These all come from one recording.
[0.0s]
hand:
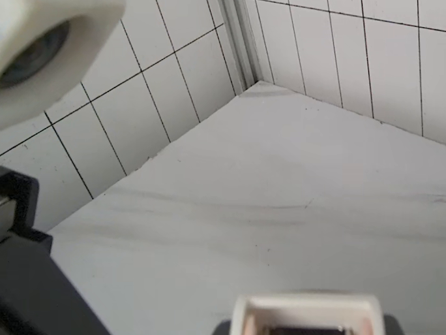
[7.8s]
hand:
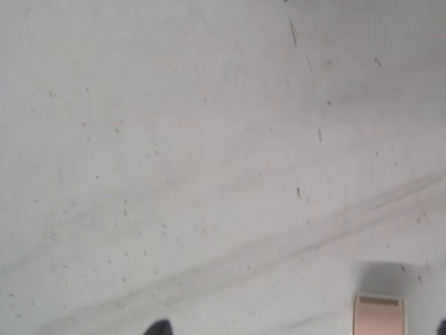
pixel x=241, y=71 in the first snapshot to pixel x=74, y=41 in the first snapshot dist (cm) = 70
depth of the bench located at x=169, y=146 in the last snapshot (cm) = 28
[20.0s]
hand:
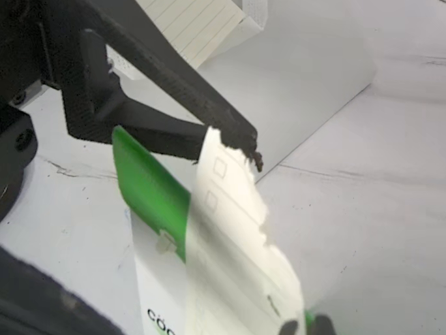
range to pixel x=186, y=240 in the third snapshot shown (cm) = 15
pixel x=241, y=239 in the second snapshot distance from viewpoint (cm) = 26
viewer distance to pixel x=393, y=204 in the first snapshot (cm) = 46
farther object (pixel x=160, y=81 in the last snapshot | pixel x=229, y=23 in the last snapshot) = pixel x=229, y=23 in the last snapshot
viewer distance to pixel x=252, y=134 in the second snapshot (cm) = 26
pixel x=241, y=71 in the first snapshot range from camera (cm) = 78
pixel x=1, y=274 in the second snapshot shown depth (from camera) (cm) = 32
